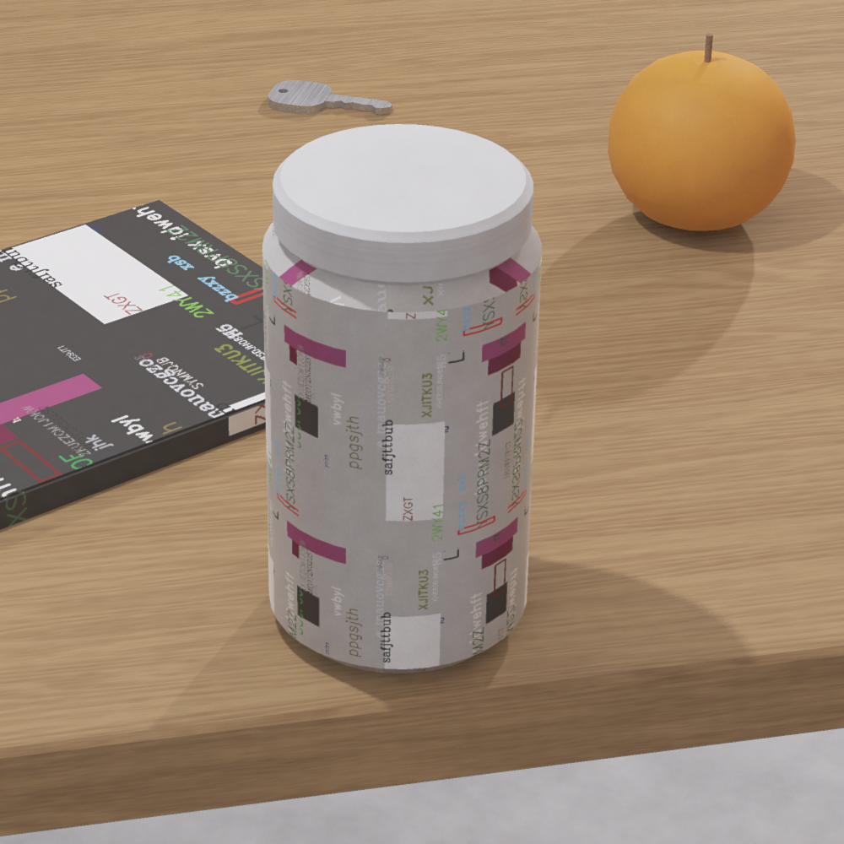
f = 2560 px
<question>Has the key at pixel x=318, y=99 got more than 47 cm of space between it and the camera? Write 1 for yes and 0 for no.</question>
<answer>1</answer>
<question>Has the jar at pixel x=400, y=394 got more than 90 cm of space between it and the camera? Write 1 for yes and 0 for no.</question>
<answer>0</answer>
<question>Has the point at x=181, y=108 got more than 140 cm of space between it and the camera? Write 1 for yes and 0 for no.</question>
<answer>0</answer>
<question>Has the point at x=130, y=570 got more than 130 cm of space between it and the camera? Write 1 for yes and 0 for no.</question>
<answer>0</answer>
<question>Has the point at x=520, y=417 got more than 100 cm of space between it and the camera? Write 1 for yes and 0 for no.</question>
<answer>0</answer>
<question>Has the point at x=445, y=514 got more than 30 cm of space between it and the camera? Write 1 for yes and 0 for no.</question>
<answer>1</answer>
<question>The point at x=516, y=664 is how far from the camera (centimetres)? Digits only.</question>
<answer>71.0</answer>
